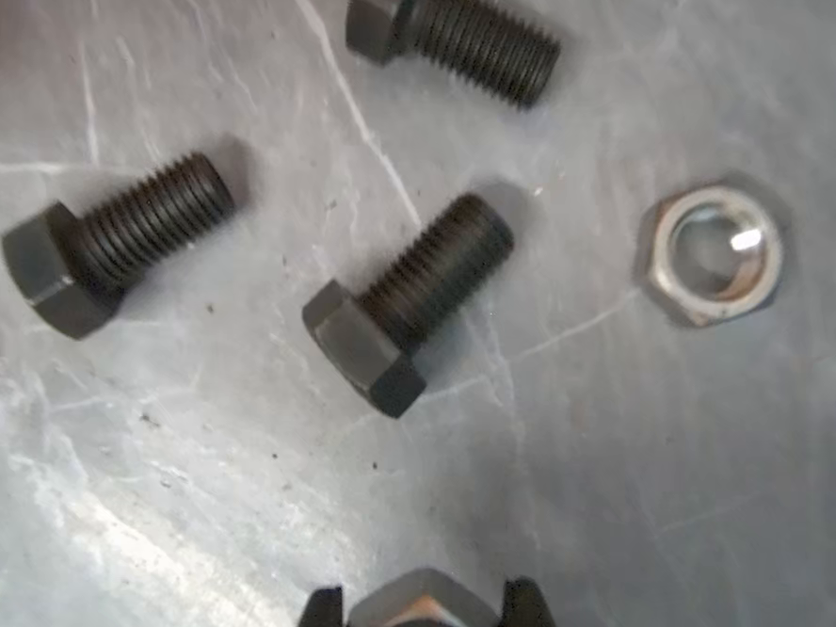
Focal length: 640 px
Width of the silver nut located at 717,223 please. (in centimetres) Tell me briefly. Answer: 2.6 centimeters
Quick one: depth of the silver nut located at 717,223, in centimetres? Tell me briefly. Answer: Looks like 12.9 centimeters.
